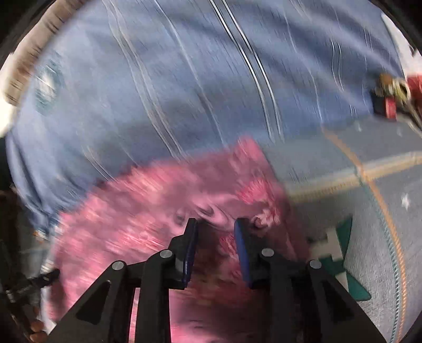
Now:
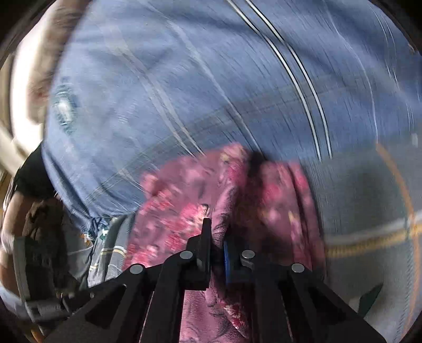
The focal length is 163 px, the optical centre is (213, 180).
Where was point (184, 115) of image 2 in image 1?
[163, 99]
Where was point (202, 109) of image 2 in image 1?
[179, 94]
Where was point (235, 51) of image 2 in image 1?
[214, 53]
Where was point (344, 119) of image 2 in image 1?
[293, 110]
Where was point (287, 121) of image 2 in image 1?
[247, 109]
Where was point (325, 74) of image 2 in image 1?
[279, 75]
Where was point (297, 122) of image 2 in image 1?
[255, 110]
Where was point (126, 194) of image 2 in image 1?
[90, 182]
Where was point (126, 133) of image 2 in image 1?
[104, 114]
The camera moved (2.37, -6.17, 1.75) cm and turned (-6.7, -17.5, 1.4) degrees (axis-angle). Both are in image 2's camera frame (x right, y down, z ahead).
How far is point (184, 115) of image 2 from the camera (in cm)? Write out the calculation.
Match in image 1: (163, 99)
Lens distortion: too large to triangulate
Estimated depth ≈ 19.1 cm
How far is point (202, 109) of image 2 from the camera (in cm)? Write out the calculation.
Match in image 1: (179, 94)
Lens distortion: too large to triangulate
Estimated depth ≈ 18.0 cm
